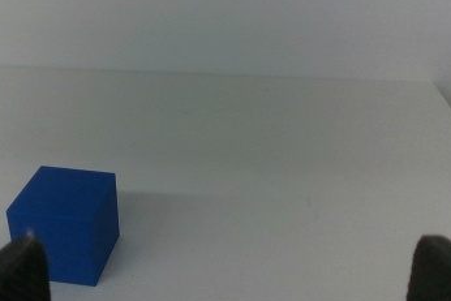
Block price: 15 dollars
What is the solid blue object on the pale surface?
A cube-shaped block
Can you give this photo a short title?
Blue Cube on a White Surface
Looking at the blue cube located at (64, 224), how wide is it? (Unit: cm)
7.4 cm.
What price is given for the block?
The price given for the block is 15 dollars.
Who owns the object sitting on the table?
I can't tell from the photo who owns it.
